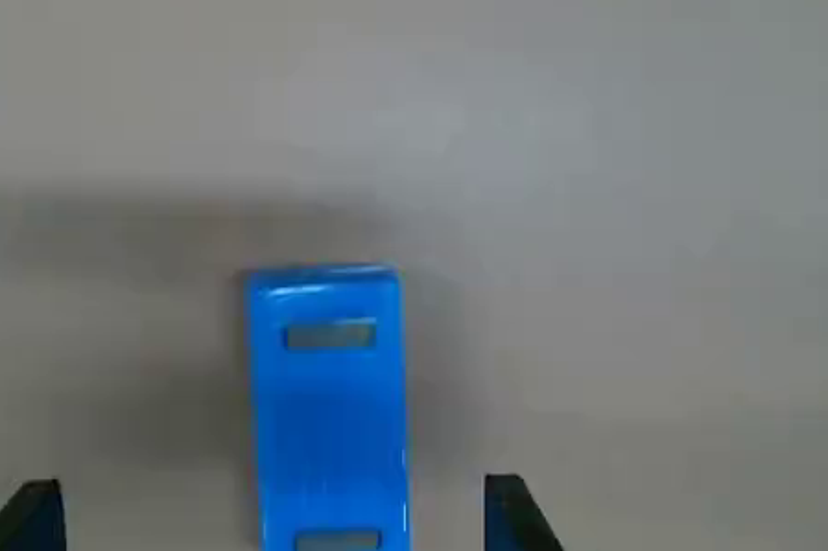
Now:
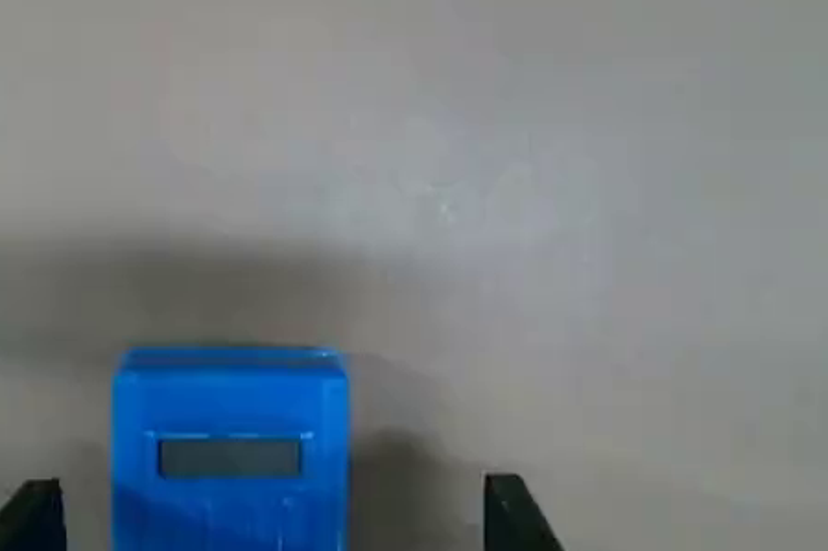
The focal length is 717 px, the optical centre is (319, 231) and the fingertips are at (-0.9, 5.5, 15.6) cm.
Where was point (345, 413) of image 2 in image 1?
[399, 314]
